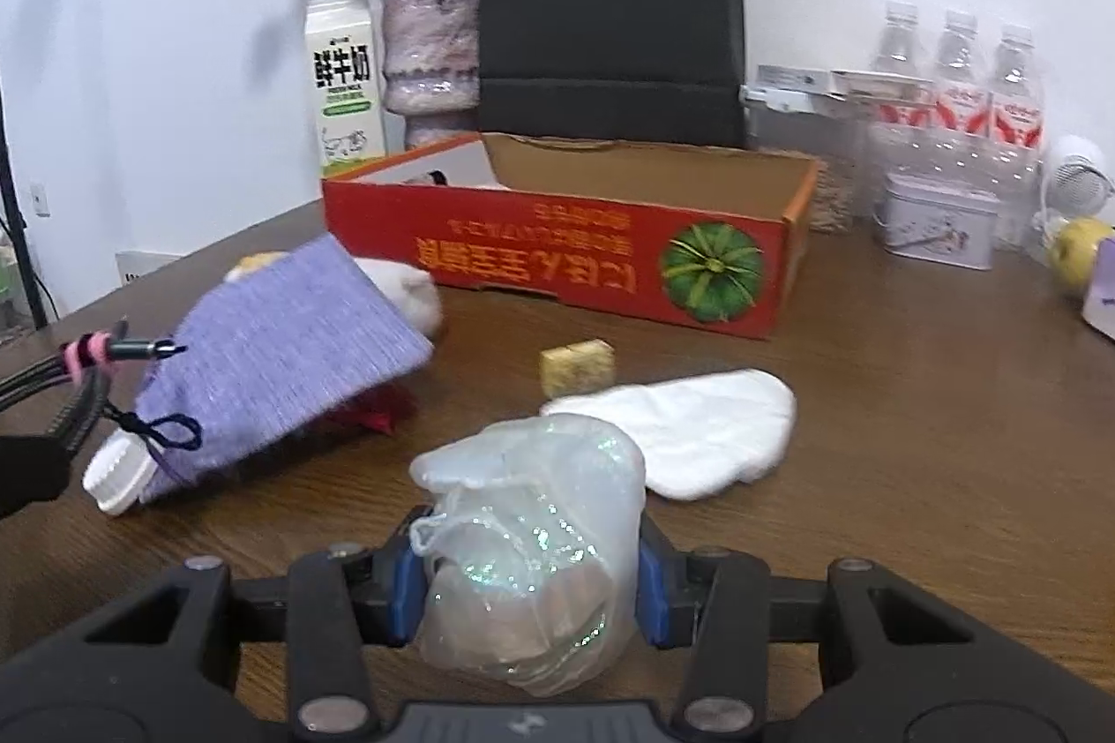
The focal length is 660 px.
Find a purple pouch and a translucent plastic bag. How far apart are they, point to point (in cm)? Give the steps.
Purple pouch: at (285, 341), depth ≈ 27.0 cm
Translucent plastic bag: at (529, 541), depth ≈ 11.0 cm
Offset across the image ≈ 11.3 cm
Depth offset = 27.0 − 11.0 = 16.0 cm
Distance = √(offset across the image² + depth offset²) = √(11.3² + 16.0²) = 19.6 cm
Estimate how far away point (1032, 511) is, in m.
0.207
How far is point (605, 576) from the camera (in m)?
0.108
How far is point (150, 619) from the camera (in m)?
0.073
